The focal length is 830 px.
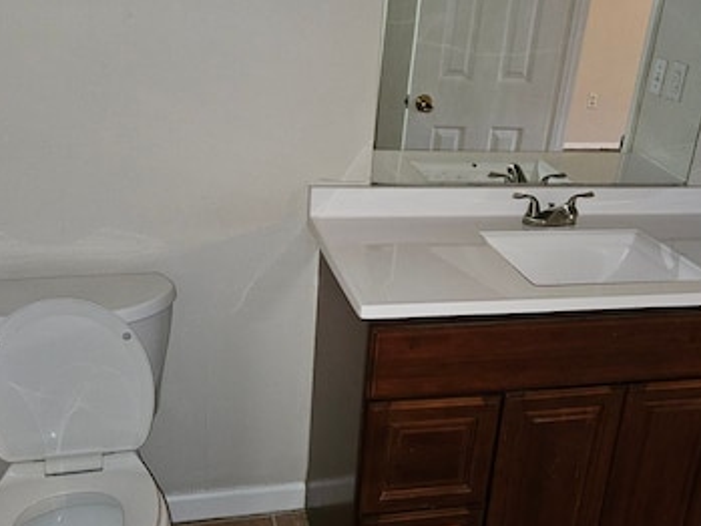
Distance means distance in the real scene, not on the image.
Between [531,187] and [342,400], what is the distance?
0.78 meters

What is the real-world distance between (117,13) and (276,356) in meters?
0.92

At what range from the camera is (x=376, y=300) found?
161 cm

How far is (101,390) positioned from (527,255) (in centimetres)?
107

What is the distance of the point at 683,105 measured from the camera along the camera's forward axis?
2281 mm

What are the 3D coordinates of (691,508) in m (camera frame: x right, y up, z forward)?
(0.85, -0.61, 1.99)

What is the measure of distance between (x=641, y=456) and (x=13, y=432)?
1423 mm

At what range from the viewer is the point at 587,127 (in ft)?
7.47

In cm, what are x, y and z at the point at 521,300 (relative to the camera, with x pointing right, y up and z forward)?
(35, -8, 165)

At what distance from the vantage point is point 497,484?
1820 millimetres

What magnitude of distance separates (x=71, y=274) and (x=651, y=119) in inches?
63.0

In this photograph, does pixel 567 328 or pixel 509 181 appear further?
pixel 509 181

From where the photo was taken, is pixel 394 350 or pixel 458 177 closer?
pixel 394 350

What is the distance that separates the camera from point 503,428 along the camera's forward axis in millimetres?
1769

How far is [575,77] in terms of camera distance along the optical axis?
2.22 meters

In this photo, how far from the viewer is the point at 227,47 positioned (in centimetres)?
191

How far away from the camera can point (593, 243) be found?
215 cm

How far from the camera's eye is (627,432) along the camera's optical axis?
1.86 meters

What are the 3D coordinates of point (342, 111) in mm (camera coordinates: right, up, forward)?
(-17, 365, 2021)

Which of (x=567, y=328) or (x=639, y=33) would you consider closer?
(x=567, y=328)

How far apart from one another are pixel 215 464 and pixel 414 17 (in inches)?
51.4
